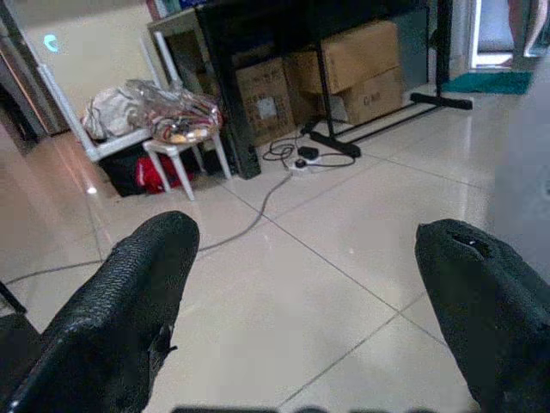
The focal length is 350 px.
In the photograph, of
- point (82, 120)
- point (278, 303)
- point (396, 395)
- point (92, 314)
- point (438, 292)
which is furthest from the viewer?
point (82, 120)

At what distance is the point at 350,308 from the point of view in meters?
0.804

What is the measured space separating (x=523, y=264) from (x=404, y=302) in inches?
30.69

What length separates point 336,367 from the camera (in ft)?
2.270

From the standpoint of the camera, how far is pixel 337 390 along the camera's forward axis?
2.140 ft

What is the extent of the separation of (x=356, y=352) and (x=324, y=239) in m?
0.371

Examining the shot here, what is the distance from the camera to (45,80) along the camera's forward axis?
134.8cm

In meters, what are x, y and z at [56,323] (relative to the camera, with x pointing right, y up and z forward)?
(-0.039, -0.021, 0.061)

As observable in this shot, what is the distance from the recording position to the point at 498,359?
6.9 cm

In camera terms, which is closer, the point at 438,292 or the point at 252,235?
the point at 438,292

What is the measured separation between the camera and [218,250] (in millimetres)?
1092

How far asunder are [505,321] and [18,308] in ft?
4.302

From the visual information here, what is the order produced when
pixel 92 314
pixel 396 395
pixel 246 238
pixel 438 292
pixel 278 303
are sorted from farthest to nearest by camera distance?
pixel 246 238 → pixel 278 303 → pixel 396 395 → pixel 438 292 → pixel 92 314

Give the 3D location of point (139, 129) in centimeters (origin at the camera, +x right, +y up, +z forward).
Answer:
(-61.4, 33.2, 153.9)

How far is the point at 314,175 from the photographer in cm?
137.9

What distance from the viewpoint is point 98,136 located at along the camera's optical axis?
152.0cm

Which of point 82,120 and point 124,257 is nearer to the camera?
point 124,257

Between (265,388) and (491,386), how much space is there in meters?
0.697

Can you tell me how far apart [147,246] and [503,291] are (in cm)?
7.2

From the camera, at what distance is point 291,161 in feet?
5.002

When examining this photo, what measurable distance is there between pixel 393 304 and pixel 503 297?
779 millimetres

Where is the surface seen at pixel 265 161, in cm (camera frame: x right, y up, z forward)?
(-6.4, 19.8, 159.4)

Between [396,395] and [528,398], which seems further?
[396,395]
